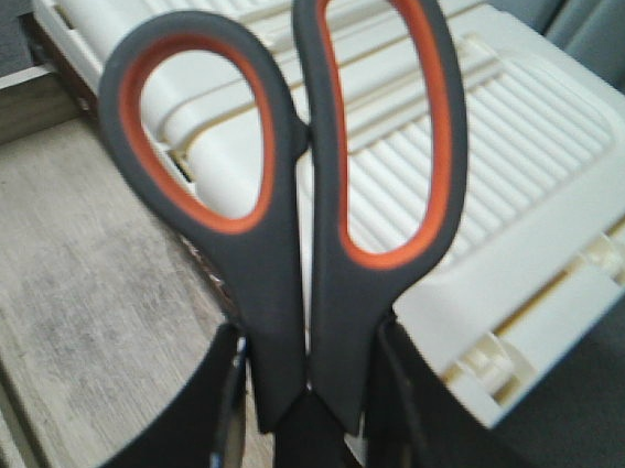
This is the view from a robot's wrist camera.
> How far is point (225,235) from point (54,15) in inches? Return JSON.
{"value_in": 10.0}
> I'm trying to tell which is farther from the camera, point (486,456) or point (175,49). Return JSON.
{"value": "point (175,49)"}
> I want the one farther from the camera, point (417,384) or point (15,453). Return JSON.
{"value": "point (15,453)"}
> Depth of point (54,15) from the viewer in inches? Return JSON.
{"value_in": 11.6}
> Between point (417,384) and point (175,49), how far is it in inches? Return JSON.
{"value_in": 3.1}
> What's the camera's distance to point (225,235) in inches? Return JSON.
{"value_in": 4.2}
